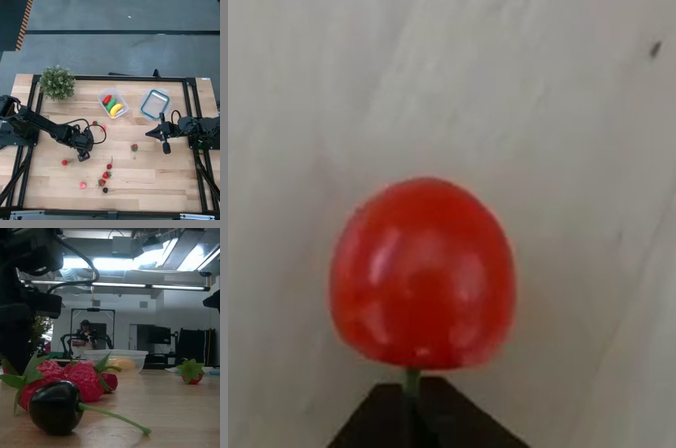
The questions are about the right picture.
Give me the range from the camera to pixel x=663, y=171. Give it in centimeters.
10.2 cm
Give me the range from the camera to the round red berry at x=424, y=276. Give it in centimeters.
8.8 cm
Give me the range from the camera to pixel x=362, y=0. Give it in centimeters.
9.6 cm
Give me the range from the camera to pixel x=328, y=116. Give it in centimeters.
9.6 cm
